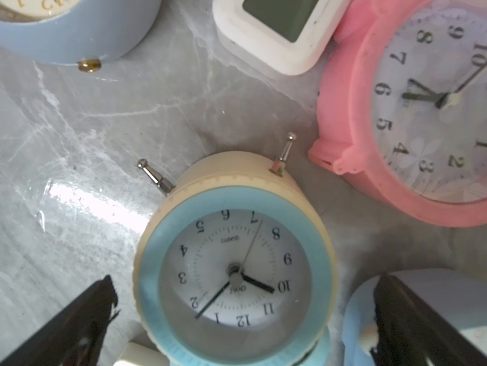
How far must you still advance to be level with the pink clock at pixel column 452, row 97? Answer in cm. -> 6 cm
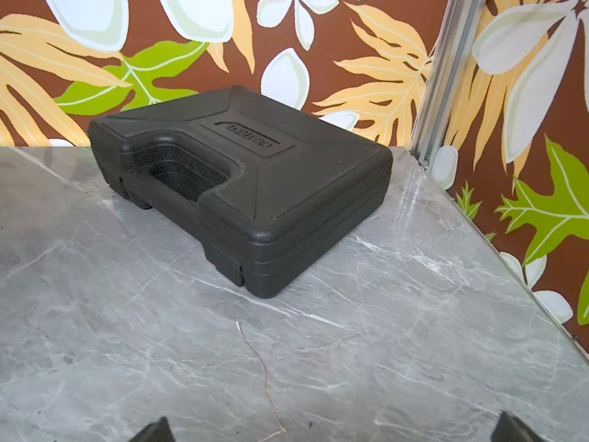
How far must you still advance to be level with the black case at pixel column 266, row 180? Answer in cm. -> 18 cm
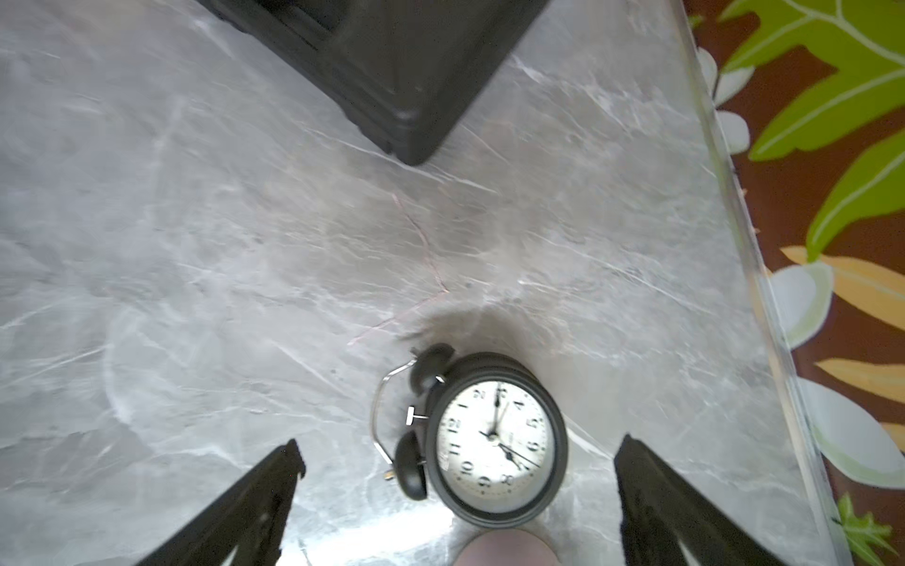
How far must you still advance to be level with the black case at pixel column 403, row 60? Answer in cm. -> 15 cm
